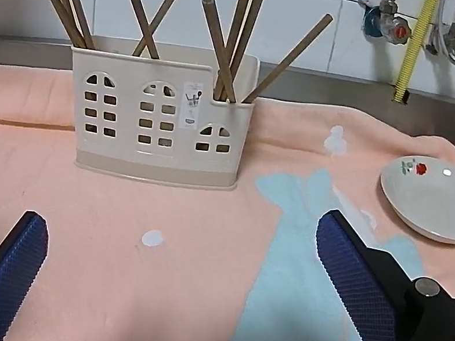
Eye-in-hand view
If the yellow hose near [430, 11] were picked up and set down at the cream plastic utensil holder near [150, 119], it would have traveled across the image to the left.
The vertical direction in the picture that takes the yellow hose near [430, 11] to the cream plastic utensil holder near [150, 119] is down.
With respect to the white dish near [436, 198], the cream plastic utensil holder near [150, 119] is positioned to the left in the frame.
Sliding the cream plastic utensil holder near [150, 119] over to the white dish near [436, 198] would move it in the image in this vertical direction: down.
